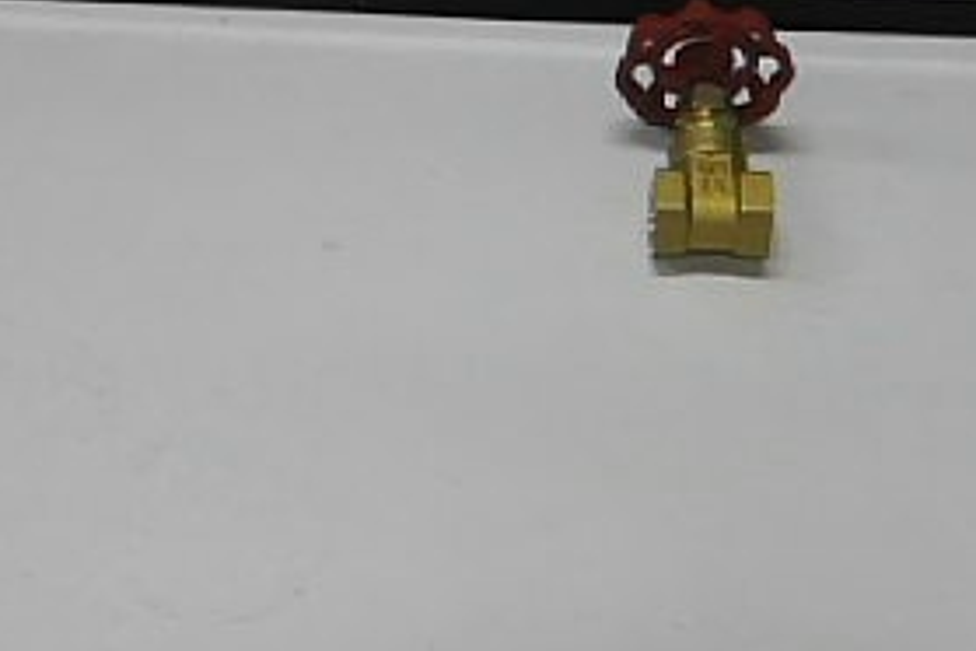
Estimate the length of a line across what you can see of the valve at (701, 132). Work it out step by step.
Physical span: about 7.3 cm
Opposite edges: (697, 251), (707, 0)
Span in pixels = sqrt((707 - 697)^2 + (251 - 0)^2) = 251 px
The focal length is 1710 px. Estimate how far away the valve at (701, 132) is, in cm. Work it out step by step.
Depth = focal length * physical span / span in pixels = 1710 * 7.3 / 251 = 49.7 cm
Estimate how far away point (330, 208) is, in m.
0.497
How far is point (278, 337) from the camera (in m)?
0.458
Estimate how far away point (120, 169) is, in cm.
50.2
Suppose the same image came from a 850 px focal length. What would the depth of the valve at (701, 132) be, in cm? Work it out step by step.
Depth = focal length * physical span / span in pixels = 850 * 7.3 / 251 = 24.7 cm
